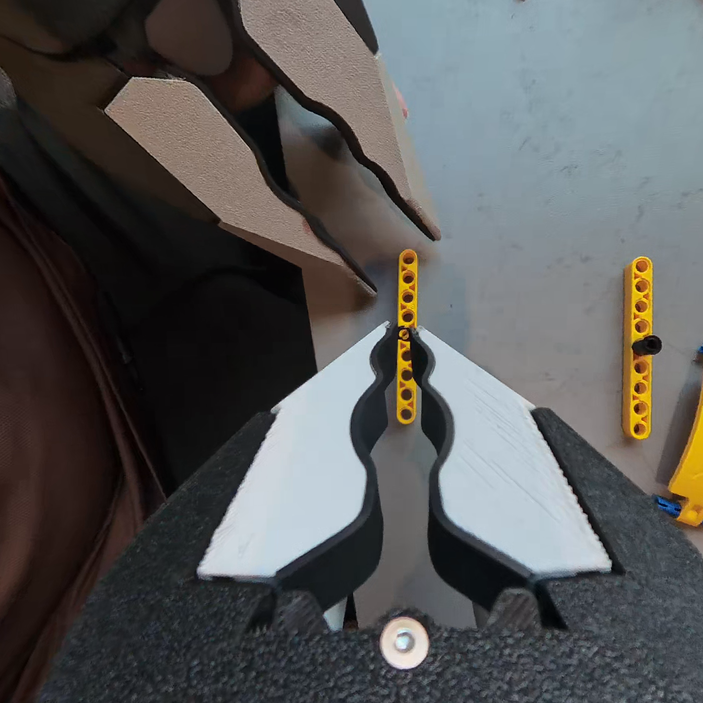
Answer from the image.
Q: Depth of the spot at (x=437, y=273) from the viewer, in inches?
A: 7.1 inches
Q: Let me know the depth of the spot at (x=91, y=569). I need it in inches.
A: 11.0 inches
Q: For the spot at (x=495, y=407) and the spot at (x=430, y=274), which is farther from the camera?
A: The spot at (x=430, y=274)
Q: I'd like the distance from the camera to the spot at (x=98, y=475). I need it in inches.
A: 10.6 inches
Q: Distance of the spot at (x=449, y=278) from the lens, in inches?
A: 7.0 inches
